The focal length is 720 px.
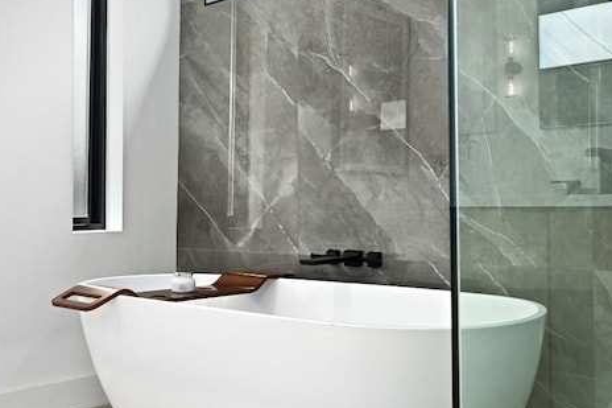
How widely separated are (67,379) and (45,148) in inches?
39.9

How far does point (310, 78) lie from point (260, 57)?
0.33 meters

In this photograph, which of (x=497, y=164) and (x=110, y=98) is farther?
(x=110, y=98)

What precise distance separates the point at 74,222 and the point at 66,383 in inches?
29.2

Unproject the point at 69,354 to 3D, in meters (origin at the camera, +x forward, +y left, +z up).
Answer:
(3.12, 1.04, -0.66)

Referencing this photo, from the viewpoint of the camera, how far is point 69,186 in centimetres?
311

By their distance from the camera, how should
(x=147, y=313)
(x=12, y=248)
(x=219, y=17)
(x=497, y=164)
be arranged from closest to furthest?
1. (x=497, y=164)
2. (x=147, y=313)
3. (x=12, y=248)
4. (x=219, y=17)

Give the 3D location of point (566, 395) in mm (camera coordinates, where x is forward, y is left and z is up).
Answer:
(1282, -460, -338)

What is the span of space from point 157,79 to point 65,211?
85 centimetres

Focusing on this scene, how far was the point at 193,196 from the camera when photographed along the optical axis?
357cm

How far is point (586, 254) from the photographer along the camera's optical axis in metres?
1.27

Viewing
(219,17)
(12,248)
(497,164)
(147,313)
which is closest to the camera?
(497,164)

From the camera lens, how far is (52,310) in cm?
305

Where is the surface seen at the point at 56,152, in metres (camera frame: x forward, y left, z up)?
(3.06, 1.08, 0.22)

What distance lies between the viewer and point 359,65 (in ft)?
9.69

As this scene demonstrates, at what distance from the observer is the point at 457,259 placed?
1.41m

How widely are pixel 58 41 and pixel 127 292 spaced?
52.5 inches

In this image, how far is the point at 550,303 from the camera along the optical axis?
1.31 m

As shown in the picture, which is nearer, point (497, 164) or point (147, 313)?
point (497, 164)

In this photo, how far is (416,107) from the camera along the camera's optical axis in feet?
9.10

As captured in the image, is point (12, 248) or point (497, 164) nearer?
point (497, 164)

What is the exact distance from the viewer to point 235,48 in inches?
135

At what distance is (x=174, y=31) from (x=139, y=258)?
1.17 meters
